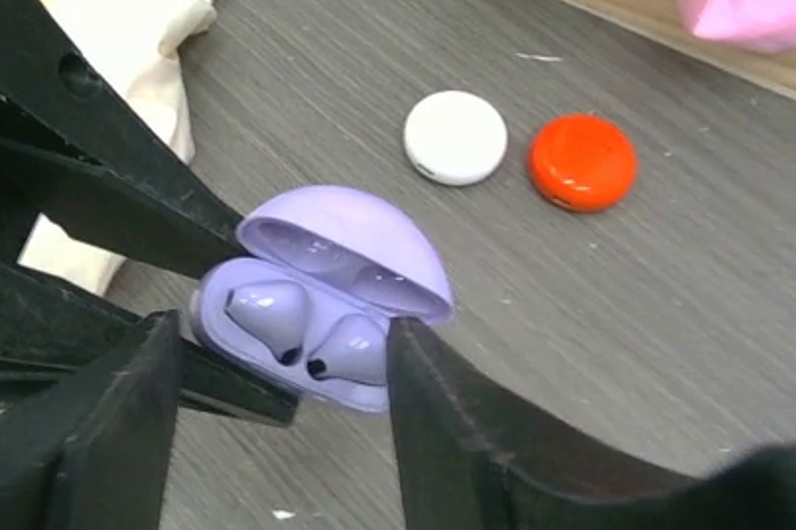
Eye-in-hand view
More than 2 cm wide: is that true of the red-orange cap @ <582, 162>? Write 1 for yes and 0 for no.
1

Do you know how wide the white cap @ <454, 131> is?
about 4.9 cm

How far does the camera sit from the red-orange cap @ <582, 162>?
about 36.1 cm

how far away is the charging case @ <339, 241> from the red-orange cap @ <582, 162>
about 24.9 cm

